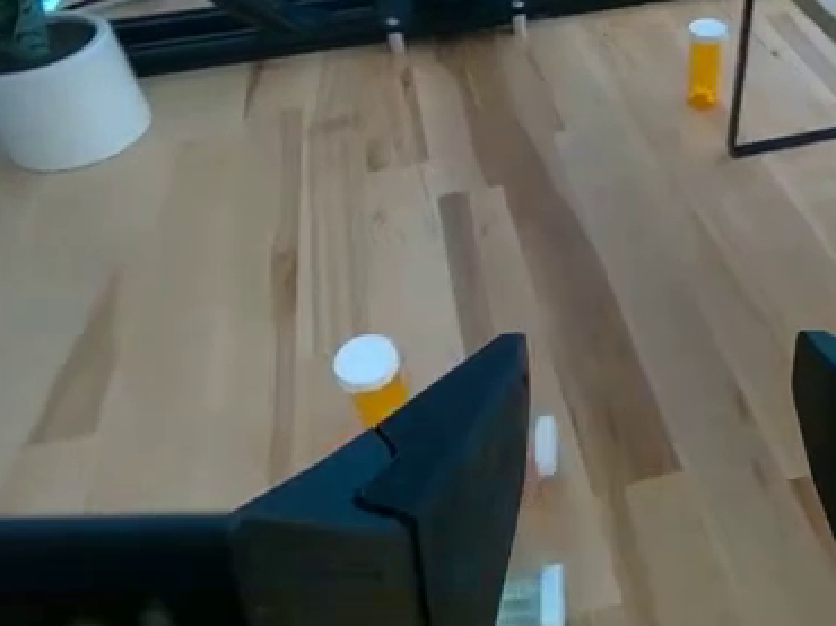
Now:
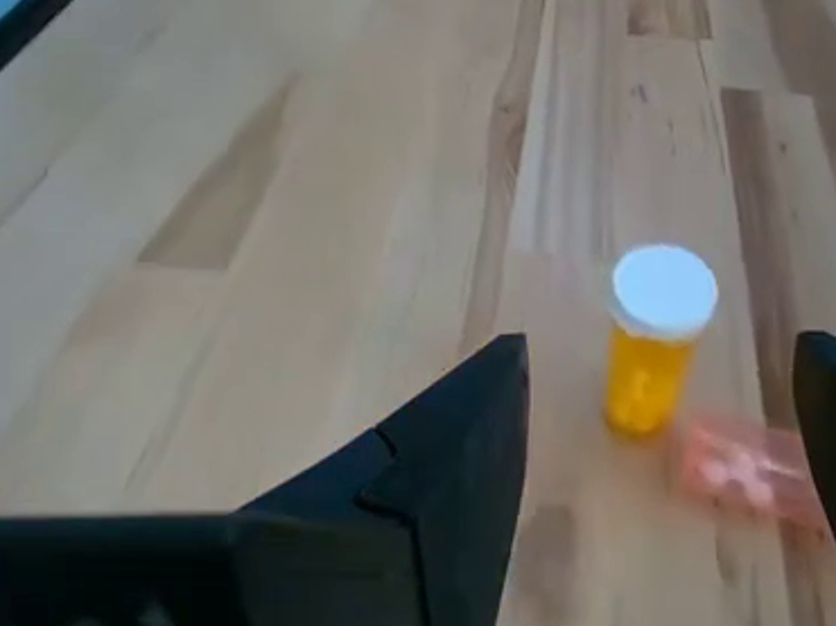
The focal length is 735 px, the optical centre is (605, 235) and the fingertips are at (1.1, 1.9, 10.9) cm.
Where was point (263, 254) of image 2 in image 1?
[121, 412]
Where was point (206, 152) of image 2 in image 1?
[60, 352]
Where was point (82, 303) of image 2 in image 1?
out of view
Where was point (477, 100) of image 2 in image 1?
[260, 257]
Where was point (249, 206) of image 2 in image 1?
[103, 383]
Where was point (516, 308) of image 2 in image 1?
[306, 397]
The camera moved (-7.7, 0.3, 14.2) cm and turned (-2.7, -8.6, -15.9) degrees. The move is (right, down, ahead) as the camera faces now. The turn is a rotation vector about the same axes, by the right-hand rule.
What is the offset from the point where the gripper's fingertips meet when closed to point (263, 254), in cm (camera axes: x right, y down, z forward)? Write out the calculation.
Match in image 1: (121, 412)
Lens distortion: small, but the point shifts too little to triangulate reliably
Estimated depth ≈ 25.4 cm
Right of the camera = (x - centre x) · depth / focal length = (263 - 605) · 25.4 / 735 = -11.8 cm
Down from the camera = (y - centre y) · depth / focal length = (254 - 235) · 25.4 / 735 = 0.7 cm
From the fingertips = (right, down, depth) - fingertips = (-11.8, 0.7, 25.4) - (1.1, 1.9, 10.9) = (-12.9, -1.2, 14.5) cm
Between the fingers? no
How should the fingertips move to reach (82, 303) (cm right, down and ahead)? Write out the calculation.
Match in image 1: out of view, so can't triangulate
Estimated depth ≈ 23.4 cm
Right of the camera ≈ -16.9 cm
Down from the camera ≈ 2.2 cm
From the fingertips = (right, down, depth) - fingertips = (-16.9, 2.2, 23.4) - (1.1, 1.9, 10.9) = (-18.0, 0.3, 12.5) cm
Between the fingers? no
